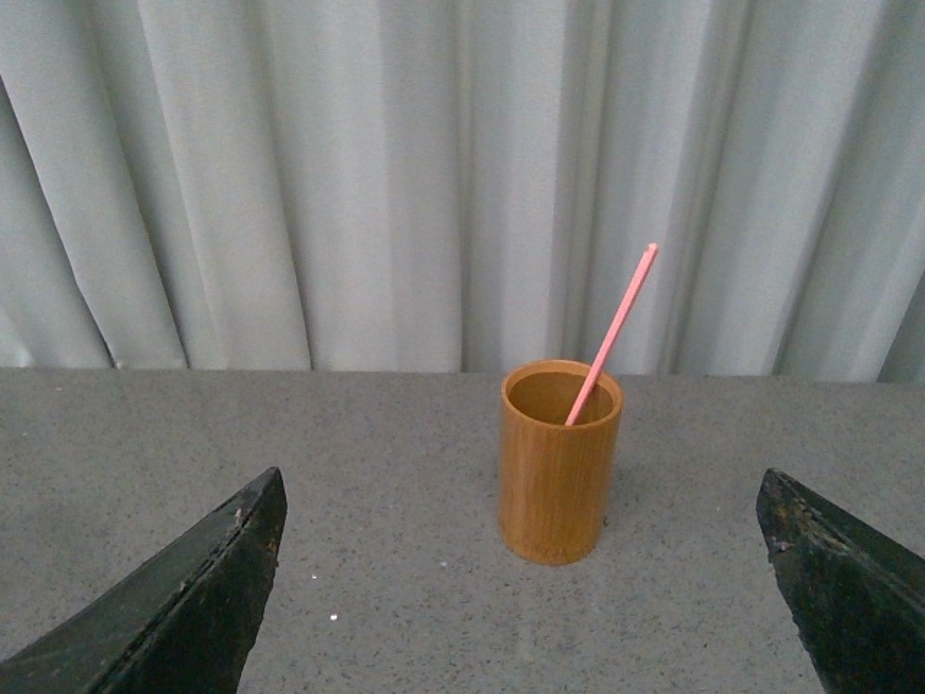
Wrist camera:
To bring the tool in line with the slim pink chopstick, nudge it right.
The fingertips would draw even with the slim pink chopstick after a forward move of 30.1 cm.
